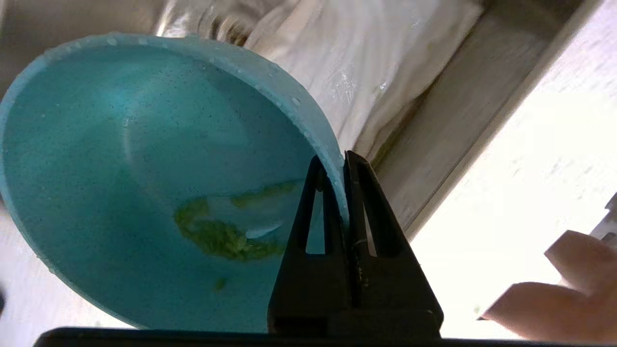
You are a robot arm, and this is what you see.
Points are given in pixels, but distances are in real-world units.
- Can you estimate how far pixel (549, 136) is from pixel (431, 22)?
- 255 millimetres
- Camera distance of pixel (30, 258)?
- 310 millimetres
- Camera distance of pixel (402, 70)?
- 439 millimetres
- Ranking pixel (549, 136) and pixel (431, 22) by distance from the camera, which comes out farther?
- pixel (431, 22)
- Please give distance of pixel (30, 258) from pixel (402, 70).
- 488 millimetres
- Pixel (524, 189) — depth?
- 258 millimetres
